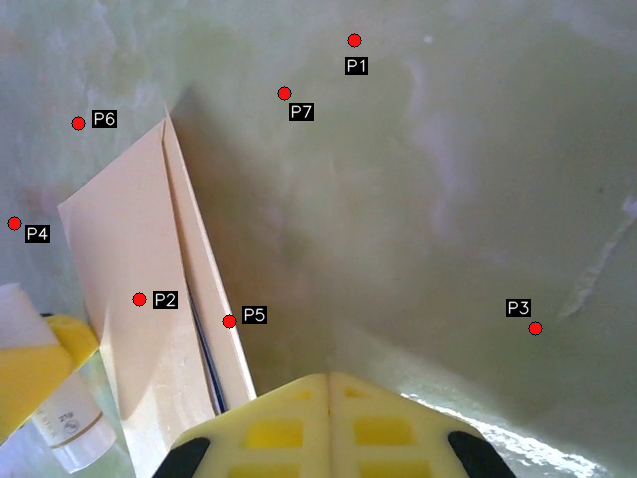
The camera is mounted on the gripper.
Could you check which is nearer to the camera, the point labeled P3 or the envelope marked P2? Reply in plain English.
the point labeled P3
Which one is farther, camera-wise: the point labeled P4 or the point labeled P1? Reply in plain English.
The point labeled P4 lies farther out.
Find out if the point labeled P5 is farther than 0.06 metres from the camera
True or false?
true
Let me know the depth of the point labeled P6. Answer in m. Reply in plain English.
The camera is 0.188 metres from the point labeled P6.
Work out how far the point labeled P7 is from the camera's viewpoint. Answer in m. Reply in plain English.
About 0.113 metres.
